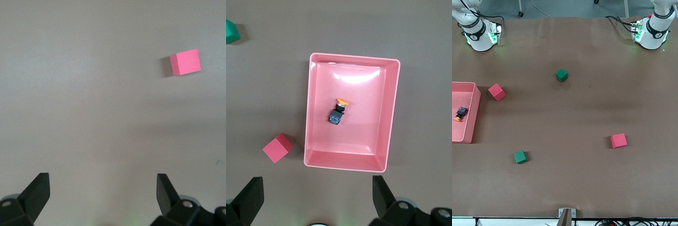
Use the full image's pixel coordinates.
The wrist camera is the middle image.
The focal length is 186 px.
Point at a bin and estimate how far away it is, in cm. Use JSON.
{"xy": [354, 57], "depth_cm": 48.1}
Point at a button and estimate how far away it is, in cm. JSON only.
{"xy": [338, 113], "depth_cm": 58.3}
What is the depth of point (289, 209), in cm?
68.1
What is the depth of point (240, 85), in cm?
60.9
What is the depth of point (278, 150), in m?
0.574
